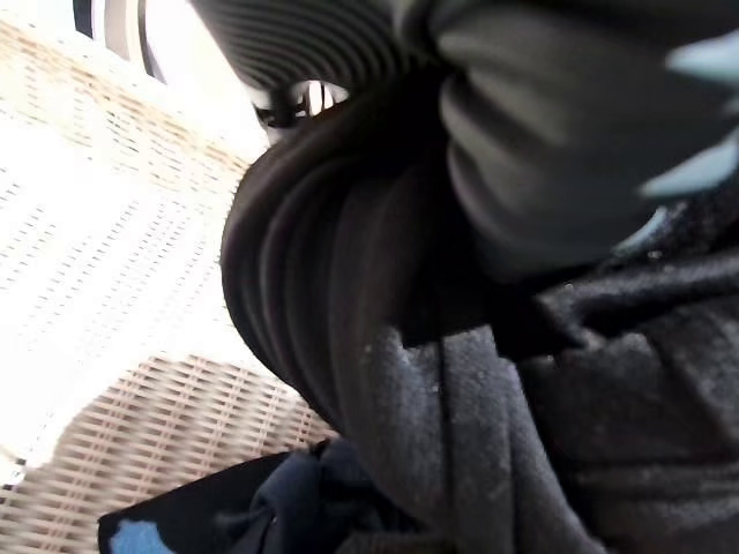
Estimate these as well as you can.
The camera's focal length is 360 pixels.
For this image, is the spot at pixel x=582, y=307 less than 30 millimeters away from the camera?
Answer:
no
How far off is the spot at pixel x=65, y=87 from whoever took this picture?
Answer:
~210 millimeters
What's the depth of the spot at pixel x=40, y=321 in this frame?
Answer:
~205 millimeters
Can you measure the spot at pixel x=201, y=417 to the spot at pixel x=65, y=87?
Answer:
~212 millimeters
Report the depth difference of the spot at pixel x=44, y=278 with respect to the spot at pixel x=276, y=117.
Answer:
~119 millimeters
